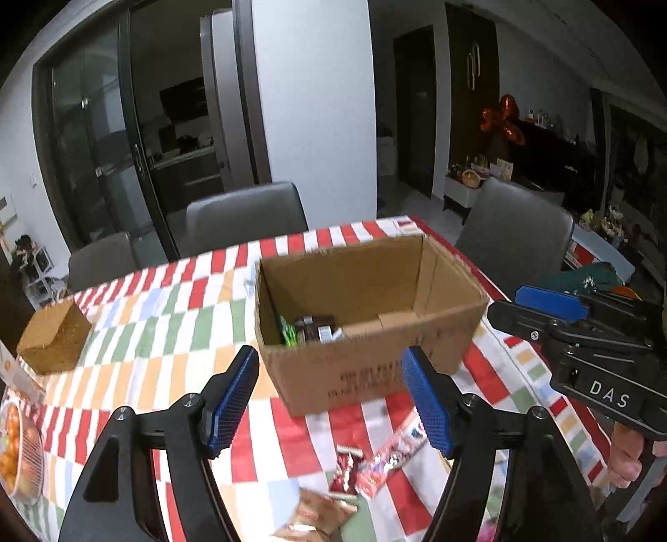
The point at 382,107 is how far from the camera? 285.0 centimetres.
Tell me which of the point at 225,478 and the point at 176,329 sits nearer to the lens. The point at 225,478.
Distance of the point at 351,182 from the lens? 138.0 centimetres.
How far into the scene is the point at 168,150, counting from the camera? 264.1 centimetres.
